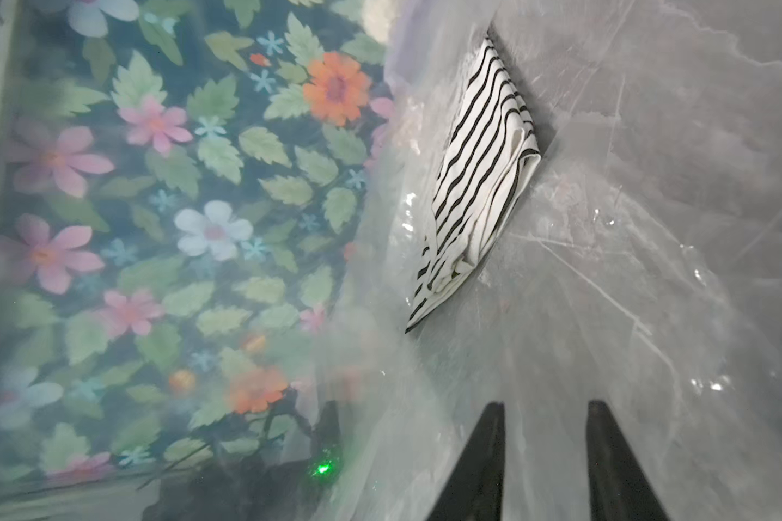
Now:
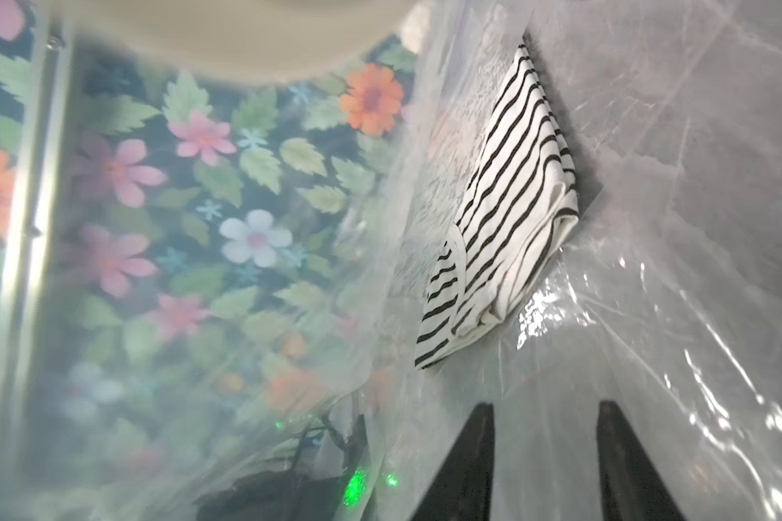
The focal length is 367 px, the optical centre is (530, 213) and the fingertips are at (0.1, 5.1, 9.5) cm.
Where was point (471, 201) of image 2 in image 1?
[438, 174]
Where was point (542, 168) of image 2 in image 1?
[504, 123]
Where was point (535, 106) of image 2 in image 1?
[495, 75]
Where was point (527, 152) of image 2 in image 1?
[490, 116]
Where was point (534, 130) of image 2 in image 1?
[495, 95]
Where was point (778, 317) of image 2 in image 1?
[688, 219]
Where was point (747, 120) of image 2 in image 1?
[667, 72]
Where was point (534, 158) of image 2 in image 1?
[496, 119]
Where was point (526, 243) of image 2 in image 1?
[493, 190]
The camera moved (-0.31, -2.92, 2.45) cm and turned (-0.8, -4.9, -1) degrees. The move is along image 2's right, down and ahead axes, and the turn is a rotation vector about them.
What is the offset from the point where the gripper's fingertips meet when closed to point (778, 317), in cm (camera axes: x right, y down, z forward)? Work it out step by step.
Same point in image 1: (688, 219)
Lens distortion: small
Corrected for the turn = (688, 219) rotated by (0.8, 4.9, 1) degrees = (727, 217)
Parallax in y = 217 - 317 = -100 px
Pixels from centre = 217 - 213 = 4 px
Depth = (focal length * move down - pixels from centre * move ahead) / parallax = (367 * (-2.92) - 4 * 2.45) / (-100) = (-1071.64 - 9.8) / (-100) = -1081.44 / (-100) = 10.8 cm
Right of the camera ≈ 7.3 cm
Down from the camera ≈ 2.8 cm
Offset = (right, down, depth) - fingertips = (7.3, 2.8, 10.8) - (0.1, 5.1, 9.5) = (7.2, -2.3, 1.3) cm
Is that point where the fingertips would close? no
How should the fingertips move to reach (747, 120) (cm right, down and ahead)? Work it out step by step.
Same point in image 1: (667, 72)
Lens distortion: small, but non-square pixels can throw off triangulation
Depth by eye ≈ 13.6 cm
Right of the camera ≈ 8.0 cm
Down from the camera ≈ -3.2 cm
Offset = (right, down, depth) - fingertips = (8.0, -3.2, 13.6) - (0.1, 5.1, 9.5) = (7.9, -8.3, 4.1) cm
Is that point where the fingertips would close? no
